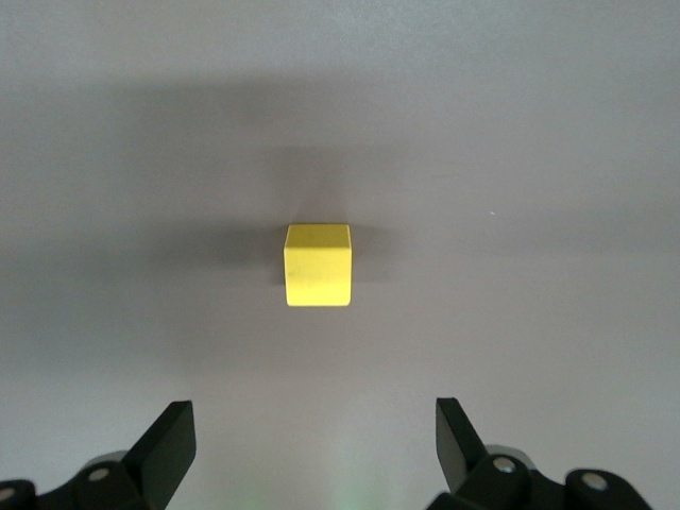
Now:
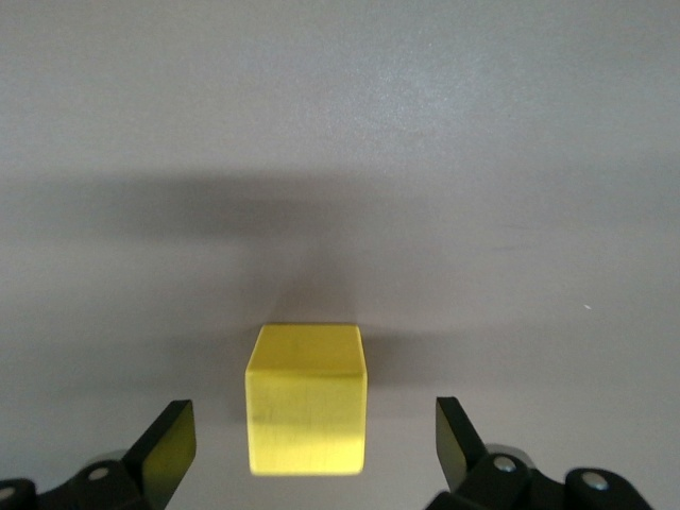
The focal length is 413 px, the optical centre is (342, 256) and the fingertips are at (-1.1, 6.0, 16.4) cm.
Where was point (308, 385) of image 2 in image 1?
[319, 256]
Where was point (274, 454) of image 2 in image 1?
[300, 294]
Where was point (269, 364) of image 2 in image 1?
[296, 245]
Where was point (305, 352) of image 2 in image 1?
[317, 238]
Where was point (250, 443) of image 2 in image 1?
[286, 288]
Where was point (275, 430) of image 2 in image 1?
[301, 281]
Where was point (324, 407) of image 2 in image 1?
[328, 268]
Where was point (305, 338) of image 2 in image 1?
[316, 231]
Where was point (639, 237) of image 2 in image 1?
[527, 170]
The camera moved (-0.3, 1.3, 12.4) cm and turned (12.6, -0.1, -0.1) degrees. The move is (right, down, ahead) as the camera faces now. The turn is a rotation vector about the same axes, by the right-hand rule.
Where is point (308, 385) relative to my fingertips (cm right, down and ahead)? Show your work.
Match in image 1: (319, 256)
Lens distortion: small
Without the rotation = (319, 256) rotated by (-12.6, 0.1, 0.1) degrees = (319, 348)
Disparity in y = 348 - 385 = -37 px
Pixels from centre = 348 - 256 = 92 px
Depth = (focal length * move down - pixels from centre * move ahead) / disparity = (413 * 1.3 - 92 * 12.4) / (-37) = (536.9 - 1140.8) / (-37) = -603.9 / (-37) = 16.3 cm
Right of the camera = (x - centre x) * depth / focal length = (308 - 342) * 16.3 / 413 = -1.3 cm
Down from the camera = (y - centre y) * depth / focal length = (385 - 256) * 16.3 / 413 = 5.1 cm
Offset = (right, down, depth) - fingertips = (-1.3, 5.1, 16.3) - (-1.1, 6.0, 16.4) = (-0.2, -0.9, -0.1) cm
If I closed now, would that point be between the fingertips? yes
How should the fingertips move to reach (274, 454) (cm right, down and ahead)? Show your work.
Match in image 1: (300, 294)
Lens distortion: small
Without the rotation = (300, 294) rotated by (-12.6, 0.1, 0.1) degrees = (299, 389)
Disparity in y = 389 - 454 = -65 px
Pixels from centre = 389 - 256 = 133 px
Depth = (focal length * move down - pixels from centre * move ahead) / disparity = (413 * 1.3 - 133 * 12.4) / (-65) = (536.9 - 1649.2) / (-65) = -1112.3 / (-65) = 17.1 cm
Right of the camera = (x - centre x) * depth / focal length = (274 - 342) * 17.1 / 413 = -2.8 cm
Down from the camera = (y - centre y) * depth / focal length = (454 - 256) * 17.1 / 413 = 8.2 cm
Offset = (right, down, depth) - fingertips = (-2.8, 8.2, 17.1) - (-1.1, 6.0, 16.4) = (-1.7, 2.2, 0.7) cm
If I closed now, would that point be between the fingertips? no
